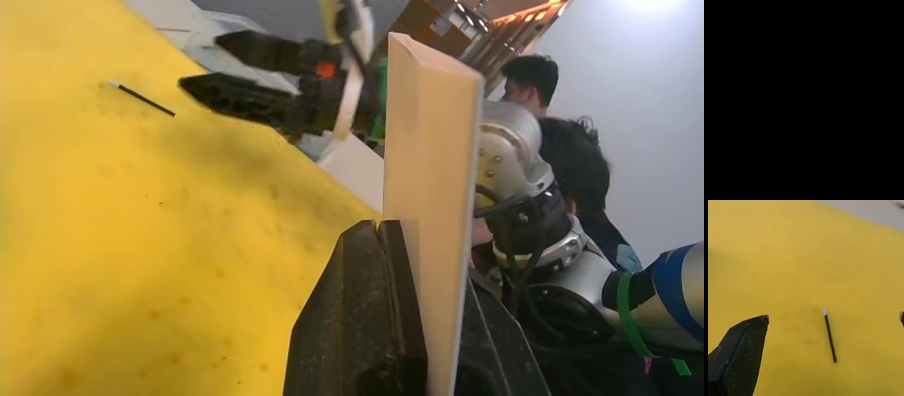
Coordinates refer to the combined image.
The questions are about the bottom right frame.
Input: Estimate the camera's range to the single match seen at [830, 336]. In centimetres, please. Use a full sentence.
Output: The distance from the camera to the single match seen at [830, 336] is 17 centimetres.
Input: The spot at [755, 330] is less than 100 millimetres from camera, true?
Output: yes
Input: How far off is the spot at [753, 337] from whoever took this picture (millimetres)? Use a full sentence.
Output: The estimated depth of the spot at [753, 337] from the camera is 81 millimetres.
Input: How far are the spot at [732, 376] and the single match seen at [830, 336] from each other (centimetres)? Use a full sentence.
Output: A string stretched from the spot at [732, 376] to the single match seen at [830, 336] would measure 12 centimetres.
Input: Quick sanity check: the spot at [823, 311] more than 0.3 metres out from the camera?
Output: no
